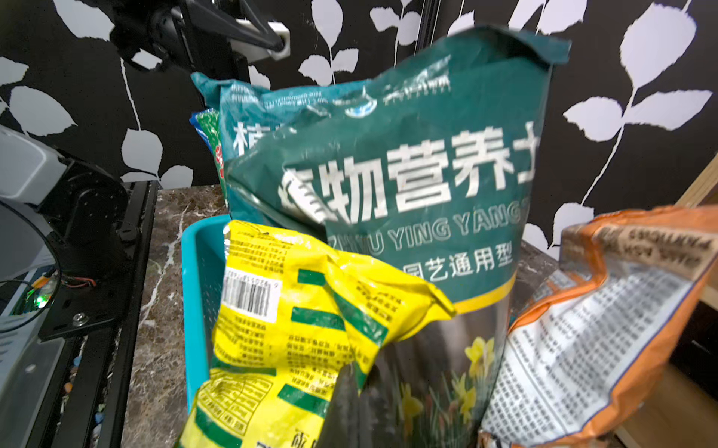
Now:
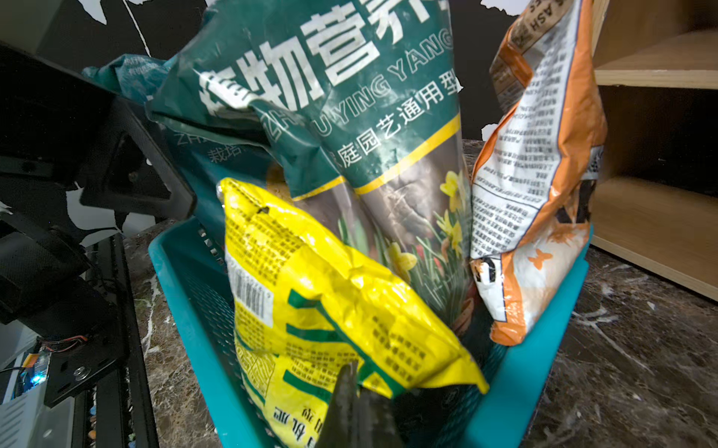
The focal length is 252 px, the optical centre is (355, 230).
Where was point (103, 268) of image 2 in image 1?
[132, 211]
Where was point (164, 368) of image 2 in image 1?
[152, 347]
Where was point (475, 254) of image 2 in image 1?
[486, 426]
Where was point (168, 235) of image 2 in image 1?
[203, 226]
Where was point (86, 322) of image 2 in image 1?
[101, 267]
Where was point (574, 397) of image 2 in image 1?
out of view
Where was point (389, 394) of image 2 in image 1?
moved
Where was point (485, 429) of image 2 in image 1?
out of view
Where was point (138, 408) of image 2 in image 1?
[117, 377]
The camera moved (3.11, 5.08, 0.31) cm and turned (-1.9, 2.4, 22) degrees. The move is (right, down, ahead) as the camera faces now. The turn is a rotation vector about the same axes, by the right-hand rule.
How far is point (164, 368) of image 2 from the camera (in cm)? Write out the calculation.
Same point in image 1: (152, 347)
Lens distortion: small, but non-square pixels can throw off triangulation
Estimated depth: about 27.4 cm
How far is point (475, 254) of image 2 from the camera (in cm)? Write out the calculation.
Same point in image 1: (486, 426)
Lens distortion: small, but non-square pixels can throw off triangulation
Estimated depth: about 14.2 cm
